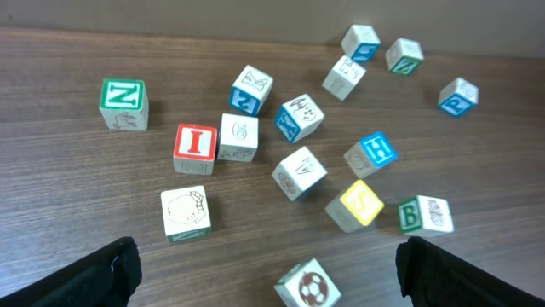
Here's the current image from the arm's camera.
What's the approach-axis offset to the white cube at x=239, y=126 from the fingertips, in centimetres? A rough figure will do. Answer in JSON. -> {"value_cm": 14}
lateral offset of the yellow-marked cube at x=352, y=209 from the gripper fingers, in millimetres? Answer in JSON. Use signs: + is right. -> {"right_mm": 65}
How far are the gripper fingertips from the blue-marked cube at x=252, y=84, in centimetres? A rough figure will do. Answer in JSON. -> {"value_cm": 19}
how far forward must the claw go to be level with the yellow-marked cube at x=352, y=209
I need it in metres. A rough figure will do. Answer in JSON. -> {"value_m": 0.11}
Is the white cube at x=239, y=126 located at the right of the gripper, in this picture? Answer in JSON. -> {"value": false}
